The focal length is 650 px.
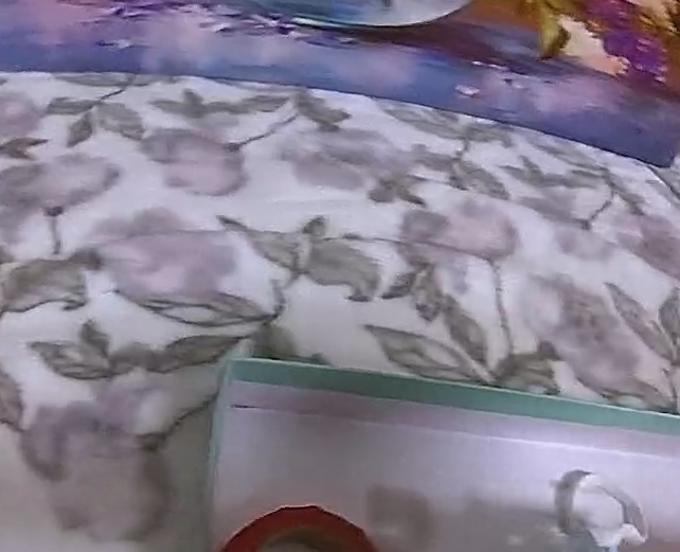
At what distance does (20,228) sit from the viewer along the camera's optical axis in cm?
28.4

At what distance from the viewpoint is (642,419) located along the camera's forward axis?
0.867 feet

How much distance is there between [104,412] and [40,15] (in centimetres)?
26.5

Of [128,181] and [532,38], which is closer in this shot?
[128,181]

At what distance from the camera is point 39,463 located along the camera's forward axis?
0.212 metres

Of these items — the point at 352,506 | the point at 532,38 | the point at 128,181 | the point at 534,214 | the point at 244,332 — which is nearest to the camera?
the point at 352,506

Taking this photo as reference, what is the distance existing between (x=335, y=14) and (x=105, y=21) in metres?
0.139

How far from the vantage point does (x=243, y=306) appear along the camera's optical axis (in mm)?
279

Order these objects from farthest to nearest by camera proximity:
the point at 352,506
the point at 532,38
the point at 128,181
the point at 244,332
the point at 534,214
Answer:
the point at 532,38
the point at 534,214
the point at 128,181
the point at 244,332
the point at 352,506

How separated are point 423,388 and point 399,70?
0.787 feet

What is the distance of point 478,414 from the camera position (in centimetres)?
25.5

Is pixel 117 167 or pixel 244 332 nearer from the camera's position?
pixel 244 332

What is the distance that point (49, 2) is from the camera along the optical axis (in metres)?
0.349

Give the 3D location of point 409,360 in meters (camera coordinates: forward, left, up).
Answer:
(0.285, -0.031, -0.036)

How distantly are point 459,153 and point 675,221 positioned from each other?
17.2cm

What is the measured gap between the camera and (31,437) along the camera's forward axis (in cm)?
21.8

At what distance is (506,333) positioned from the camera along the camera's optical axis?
30.9cm

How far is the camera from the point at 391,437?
252 millimetres

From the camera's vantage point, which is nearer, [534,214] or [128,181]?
[128,181]

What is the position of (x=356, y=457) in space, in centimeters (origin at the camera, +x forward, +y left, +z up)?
(24.2, -0.8, -6.8)

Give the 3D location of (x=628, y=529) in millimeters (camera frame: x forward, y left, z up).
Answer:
(243, -129, -97)

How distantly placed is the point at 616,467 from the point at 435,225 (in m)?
0.152

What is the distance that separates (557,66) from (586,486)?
278 mm
